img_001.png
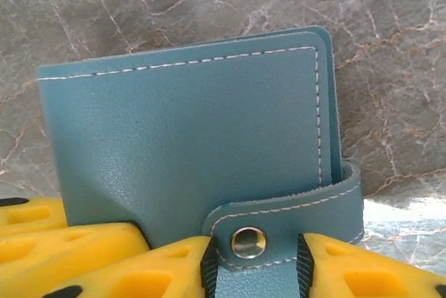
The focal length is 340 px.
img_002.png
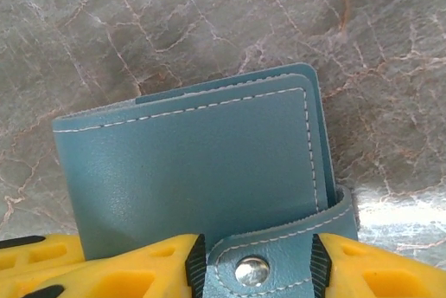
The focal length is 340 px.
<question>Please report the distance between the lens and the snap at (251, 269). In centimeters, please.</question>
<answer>Along the camera's viewing axis, the snap at (251, 269) is 10 centimetres out.</answer>
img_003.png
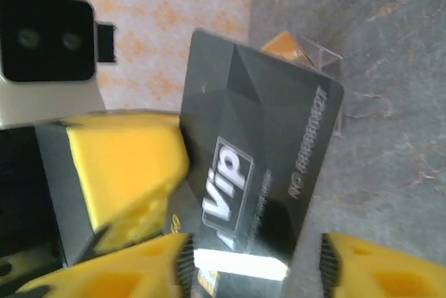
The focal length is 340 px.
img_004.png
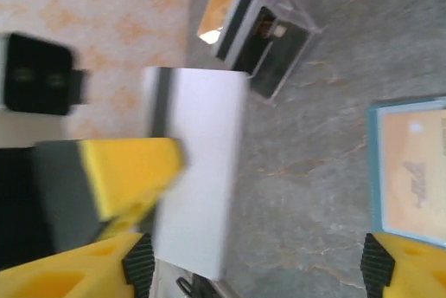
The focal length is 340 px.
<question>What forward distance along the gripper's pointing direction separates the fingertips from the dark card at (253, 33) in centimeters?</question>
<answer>For the fingertips to be even with the dark card at (253, 33), the arm must advance 29 centimetres.</answer>
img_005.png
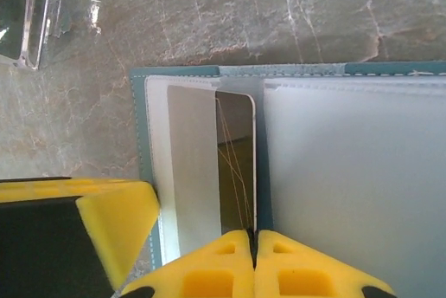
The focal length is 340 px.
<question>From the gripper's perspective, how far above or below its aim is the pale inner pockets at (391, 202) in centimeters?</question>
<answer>In the end effector frame, the vertical misalignment between the approach axis and the pale inner pockets at (391, 202) is 2 centimetres up.</answer>
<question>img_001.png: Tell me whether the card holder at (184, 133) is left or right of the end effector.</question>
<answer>Relative to the gripper, the card holder at (184, 133) is on the left.</answer>
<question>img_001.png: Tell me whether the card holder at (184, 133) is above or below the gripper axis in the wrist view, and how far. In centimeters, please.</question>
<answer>To line the gripper up with the card holder at (184, 133) in its own frame, it must move 3 centimetres up.</answer>
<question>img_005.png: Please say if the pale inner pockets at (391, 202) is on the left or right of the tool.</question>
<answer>To grasp the pale inner pockets at (391, 202), the jaws have to slide right.</answer>
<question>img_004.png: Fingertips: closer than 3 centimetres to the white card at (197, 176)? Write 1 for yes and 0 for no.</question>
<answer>0</answer>
